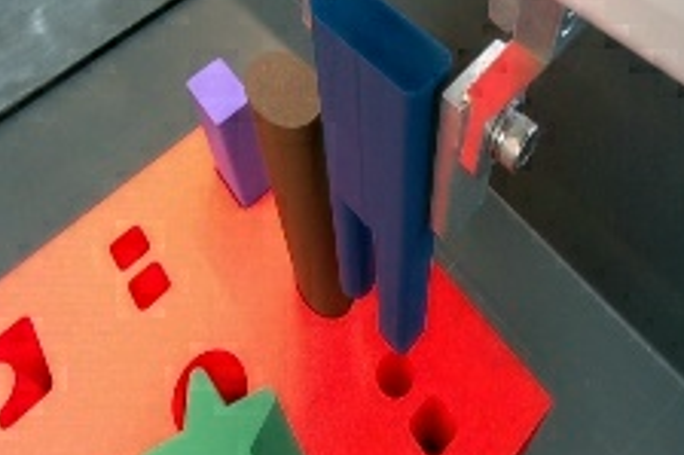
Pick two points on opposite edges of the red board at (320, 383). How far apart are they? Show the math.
True size: about 23.3 cm
Opposite edges: (50, 383), (535, 383)
Size in the image = 535 - 50 = 485 px
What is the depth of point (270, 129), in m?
0.160
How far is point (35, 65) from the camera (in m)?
0.387
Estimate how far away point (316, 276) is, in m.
0.213
